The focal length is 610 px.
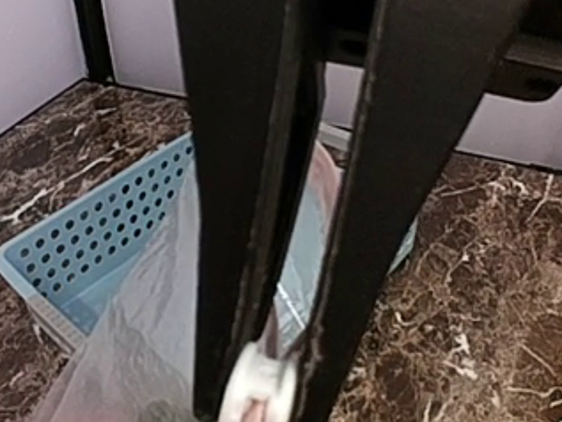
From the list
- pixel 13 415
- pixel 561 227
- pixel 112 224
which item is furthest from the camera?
pixel 561 227

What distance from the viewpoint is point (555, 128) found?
0.66m

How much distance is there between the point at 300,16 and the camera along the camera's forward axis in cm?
7.9

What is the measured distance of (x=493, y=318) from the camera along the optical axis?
18.25 inches

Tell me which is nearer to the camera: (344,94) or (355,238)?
(355,238)

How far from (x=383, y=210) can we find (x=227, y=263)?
0.02 m

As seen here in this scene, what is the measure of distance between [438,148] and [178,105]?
0.71m

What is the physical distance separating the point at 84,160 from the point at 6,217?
12.1 cm

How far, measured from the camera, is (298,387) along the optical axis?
0.276 feet

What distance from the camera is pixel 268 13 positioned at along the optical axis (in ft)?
0.24

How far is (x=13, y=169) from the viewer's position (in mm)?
658

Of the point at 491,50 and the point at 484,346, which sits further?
the point at 484,346

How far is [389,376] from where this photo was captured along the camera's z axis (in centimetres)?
42.8

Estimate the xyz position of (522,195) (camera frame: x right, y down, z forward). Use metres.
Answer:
(0.242, -0.011, 0.581)

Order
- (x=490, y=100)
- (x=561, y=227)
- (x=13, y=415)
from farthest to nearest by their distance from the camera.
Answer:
(x=490, y=100) > (x=561, y=227) > (x=13, y=415)

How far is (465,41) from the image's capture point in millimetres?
70

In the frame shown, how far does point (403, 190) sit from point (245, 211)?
0.068ft

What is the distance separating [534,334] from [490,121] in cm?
32.8

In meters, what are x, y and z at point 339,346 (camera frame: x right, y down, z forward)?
(0.008, 0.019, 0.082)

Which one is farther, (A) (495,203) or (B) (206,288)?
(A) (495,203)

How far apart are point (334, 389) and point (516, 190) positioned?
1.833 feet

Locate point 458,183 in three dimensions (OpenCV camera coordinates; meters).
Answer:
(0.181, -0.025, 0.603)

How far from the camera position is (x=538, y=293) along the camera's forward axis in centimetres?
47.9
